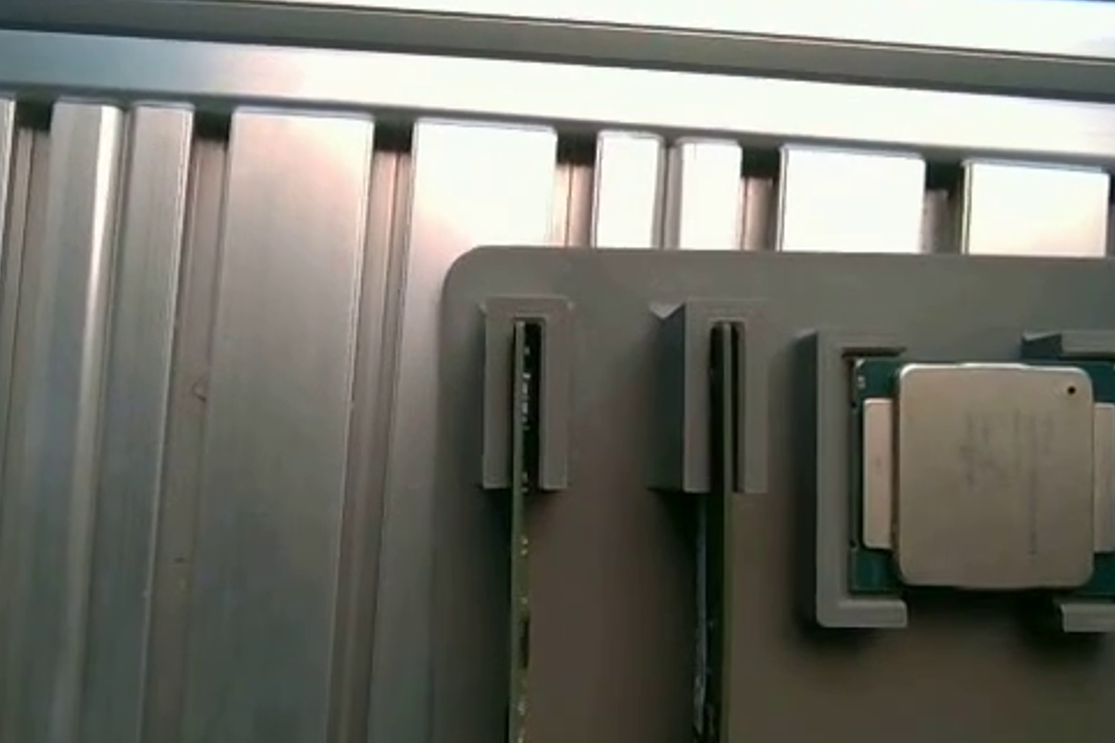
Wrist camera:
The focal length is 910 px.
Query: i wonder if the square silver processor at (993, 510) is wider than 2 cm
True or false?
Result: true
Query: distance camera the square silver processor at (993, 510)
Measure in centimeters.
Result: approximately 17.1 cm
